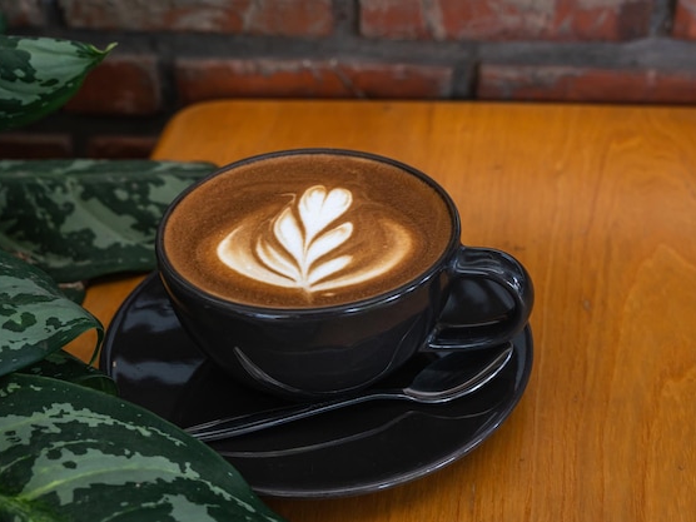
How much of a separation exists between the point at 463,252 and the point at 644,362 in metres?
0.13

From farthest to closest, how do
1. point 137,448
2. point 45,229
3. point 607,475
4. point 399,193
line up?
1. point 45,229
2. point 399,193
3. point 607,475
4. point 137,448

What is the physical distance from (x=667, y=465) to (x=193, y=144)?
18.0 inches

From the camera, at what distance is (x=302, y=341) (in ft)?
1.29

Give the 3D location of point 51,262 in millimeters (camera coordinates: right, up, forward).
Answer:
(-201, -1, 585)

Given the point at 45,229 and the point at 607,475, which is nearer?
the point at 607,475

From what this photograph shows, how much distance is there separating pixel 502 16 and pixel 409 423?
0.48 meters

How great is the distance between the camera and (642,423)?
437 millimetres

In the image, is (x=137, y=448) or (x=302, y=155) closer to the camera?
(x=137, y=448)

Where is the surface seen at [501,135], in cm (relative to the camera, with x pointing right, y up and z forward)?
(13, 10, 70)

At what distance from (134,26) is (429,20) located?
0.94 ft

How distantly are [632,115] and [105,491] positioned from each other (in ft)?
1.84

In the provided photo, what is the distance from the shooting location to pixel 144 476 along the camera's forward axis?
33cm

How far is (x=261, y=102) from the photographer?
77 centimetres

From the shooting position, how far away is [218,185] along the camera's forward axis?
0.49m

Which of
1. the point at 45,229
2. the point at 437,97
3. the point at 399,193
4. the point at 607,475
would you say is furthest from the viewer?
the point at 437,97

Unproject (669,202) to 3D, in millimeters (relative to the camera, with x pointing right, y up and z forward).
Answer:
(231, 42, 616)

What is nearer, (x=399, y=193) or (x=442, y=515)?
(x=442, y=515)

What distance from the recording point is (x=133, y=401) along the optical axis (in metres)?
0.44

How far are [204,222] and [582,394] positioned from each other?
0.22 metres

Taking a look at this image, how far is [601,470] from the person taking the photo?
41 cm

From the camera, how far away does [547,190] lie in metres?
0.63

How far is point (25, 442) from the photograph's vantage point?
1.14 ft
